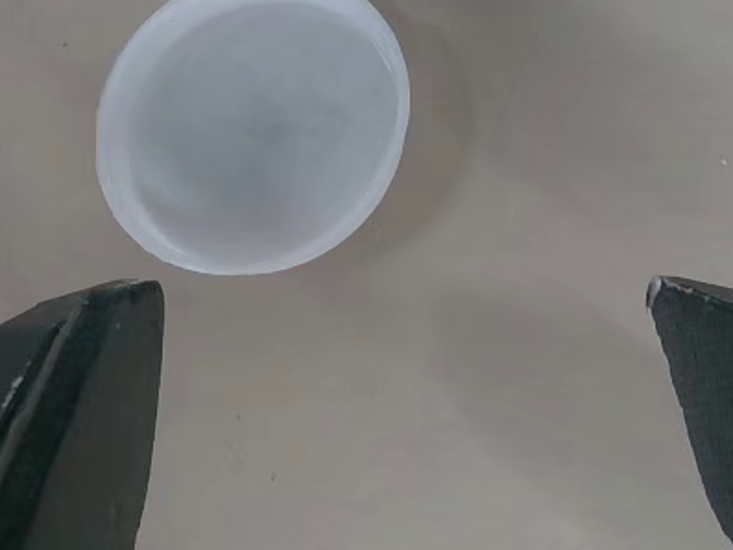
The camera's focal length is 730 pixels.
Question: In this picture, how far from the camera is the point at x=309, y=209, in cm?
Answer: Roughly 14.8 cm

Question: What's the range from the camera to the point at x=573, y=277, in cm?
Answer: Roughly 13.6 cm

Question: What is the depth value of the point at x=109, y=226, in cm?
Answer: Roughly 15.5 cm

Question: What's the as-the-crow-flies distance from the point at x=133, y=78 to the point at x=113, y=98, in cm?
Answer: Roughly 0.7 cm

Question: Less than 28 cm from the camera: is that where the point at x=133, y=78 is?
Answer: Yes

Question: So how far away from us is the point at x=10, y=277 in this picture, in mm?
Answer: Roughly 156 mm

